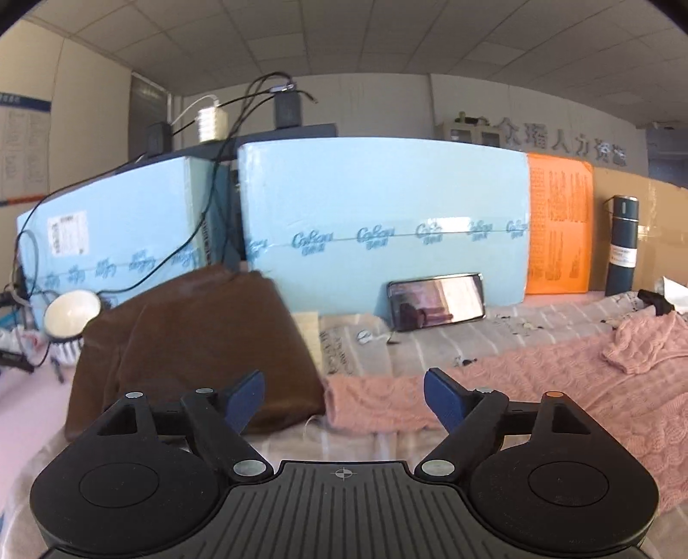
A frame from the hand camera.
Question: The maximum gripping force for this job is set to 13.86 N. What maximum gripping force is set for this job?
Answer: The maximum gripping force is set to 13.86 N.

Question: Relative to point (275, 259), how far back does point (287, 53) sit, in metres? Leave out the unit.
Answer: 2.36

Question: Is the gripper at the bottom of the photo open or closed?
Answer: It is open.

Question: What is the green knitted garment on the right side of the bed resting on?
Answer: The knitted garment is pink rather than green, and it rests on a light patterned cloth.

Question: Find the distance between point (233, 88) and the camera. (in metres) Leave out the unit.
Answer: 3.44

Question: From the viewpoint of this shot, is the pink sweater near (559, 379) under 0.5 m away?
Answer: Yes

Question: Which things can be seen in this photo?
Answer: The view includes light blue boxes, an orange panel, a dark bottle, a smartphone, a brown cloth-like item, a knitted garment, cables and a black gripper.

